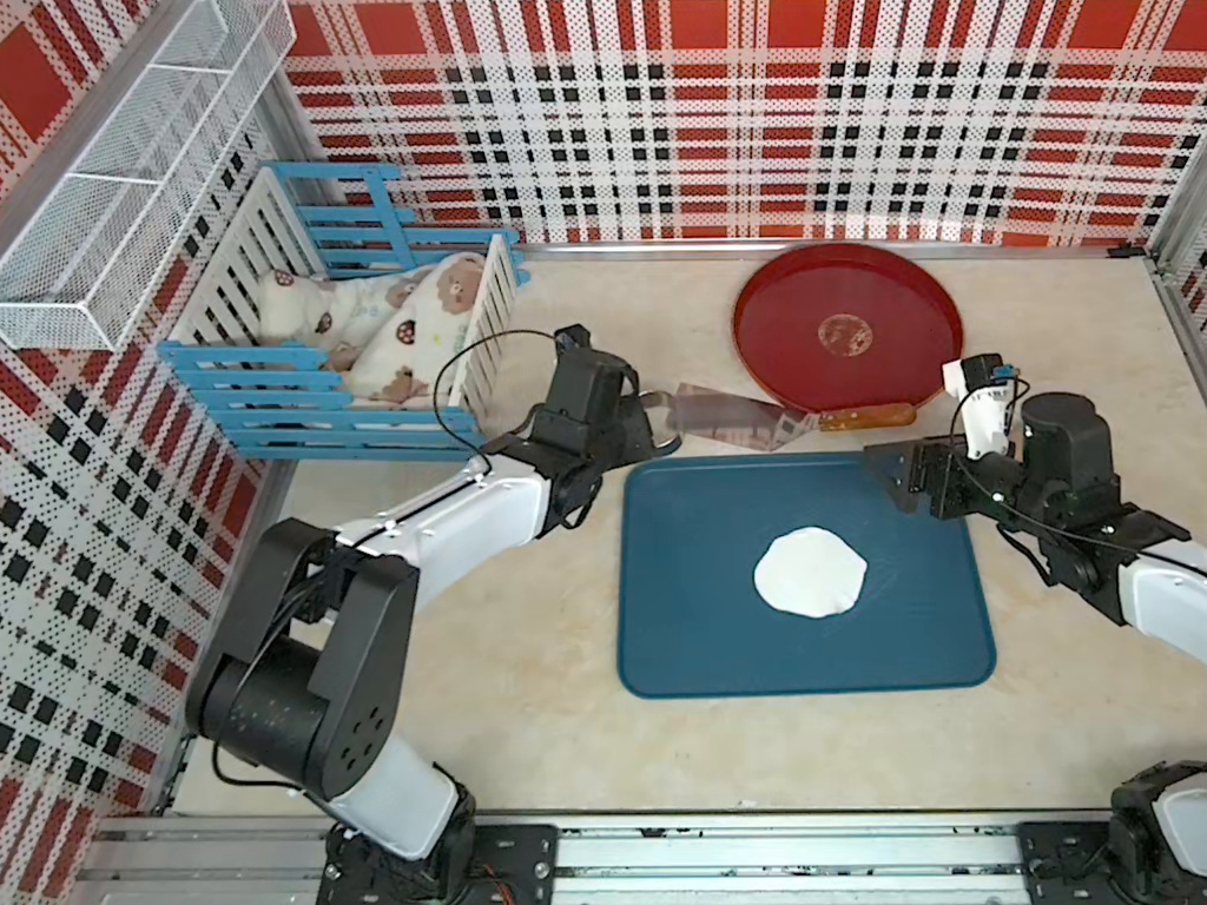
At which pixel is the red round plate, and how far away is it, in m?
(819, 329), 1.144 m
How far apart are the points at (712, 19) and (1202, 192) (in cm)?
69.7
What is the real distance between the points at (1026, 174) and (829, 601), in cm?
66.4
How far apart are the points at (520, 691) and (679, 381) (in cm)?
41.1
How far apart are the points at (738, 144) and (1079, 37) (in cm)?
43.8
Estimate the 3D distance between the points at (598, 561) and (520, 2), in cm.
63.5
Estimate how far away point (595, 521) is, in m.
0.974
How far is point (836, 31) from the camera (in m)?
1.031
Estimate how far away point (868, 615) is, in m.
0.895
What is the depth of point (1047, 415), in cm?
68.2
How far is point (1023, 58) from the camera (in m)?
1.053
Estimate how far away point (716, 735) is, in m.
0.827
